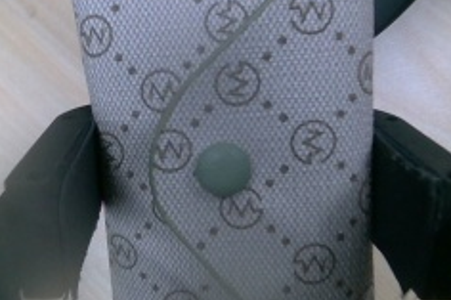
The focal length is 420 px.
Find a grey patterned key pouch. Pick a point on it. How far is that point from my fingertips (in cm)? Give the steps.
Where the fingertips would meet: at (219, 132), depth ≈ 11.2 cm
Grey patterned key pouch: at (228, 35), depth ≈ 7.5 cm
Forward = object depth - fingertip depth = 7.5 - 11.2 = -3.7 cm
Right of the fingertips ≈ -0.1 cm
Down from the fingertips ≈ -2.0 cm
Total distance = √(forward² + right² + down²) = √((-3.7)² + (-0.1)² + (-2.0)²) = 4.2 cm
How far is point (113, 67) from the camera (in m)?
0.079
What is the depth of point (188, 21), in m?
0.075
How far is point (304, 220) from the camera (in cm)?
7.9
